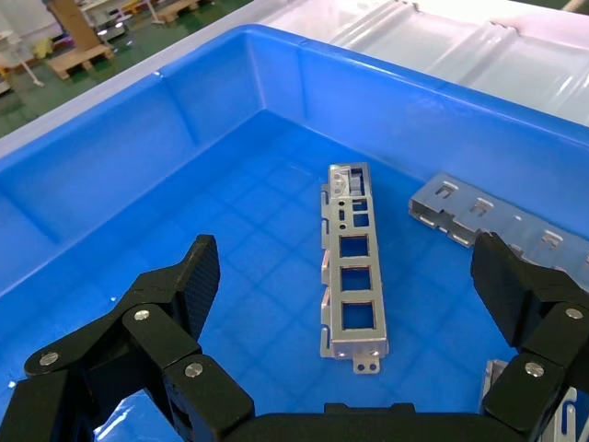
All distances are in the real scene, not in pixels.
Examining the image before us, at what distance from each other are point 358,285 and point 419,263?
4.7 centimetres

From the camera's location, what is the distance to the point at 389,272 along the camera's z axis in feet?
0.757

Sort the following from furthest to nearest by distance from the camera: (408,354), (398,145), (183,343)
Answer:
(398,145)
(408,354)
(183,343)

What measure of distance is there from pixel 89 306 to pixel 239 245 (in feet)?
0.319

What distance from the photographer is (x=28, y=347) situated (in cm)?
24.0

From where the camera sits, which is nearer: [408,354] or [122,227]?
[408,354]

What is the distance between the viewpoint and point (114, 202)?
29.7cm

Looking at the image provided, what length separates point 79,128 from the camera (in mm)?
257

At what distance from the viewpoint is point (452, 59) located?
38.3 cm

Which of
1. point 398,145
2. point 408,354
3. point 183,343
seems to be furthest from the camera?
point 398,145

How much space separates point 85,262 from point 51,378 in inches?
8.16

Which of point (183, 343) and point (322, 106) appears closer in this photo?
point (183, 343)

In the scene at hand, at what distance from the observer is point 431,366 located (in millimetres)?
192

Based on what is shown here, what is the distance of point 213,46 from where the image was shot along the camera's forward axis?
301 mm

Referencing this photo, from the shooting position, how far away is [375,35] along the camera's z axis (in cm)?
43.7

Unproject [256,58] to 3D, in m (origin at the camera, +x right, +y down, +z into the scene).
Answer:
(-0.030, -0.130, 0.324)

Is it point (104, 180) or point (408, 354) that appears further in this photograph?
point (104, 180)

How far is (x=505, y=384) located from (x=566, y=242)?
170mm

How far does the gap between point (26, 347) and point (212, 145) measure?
18.7 cm

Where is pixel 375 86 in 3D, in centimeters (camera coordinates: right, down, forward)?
(5.2, -8.7, 25.6)

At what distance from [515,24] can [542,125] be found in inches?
10.72

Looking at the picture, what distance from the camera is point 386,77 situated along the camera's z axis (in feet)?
0.805

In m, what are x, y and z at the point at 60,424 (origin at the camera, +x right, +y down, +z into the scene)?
(-0.045, 0.039, 0.079)
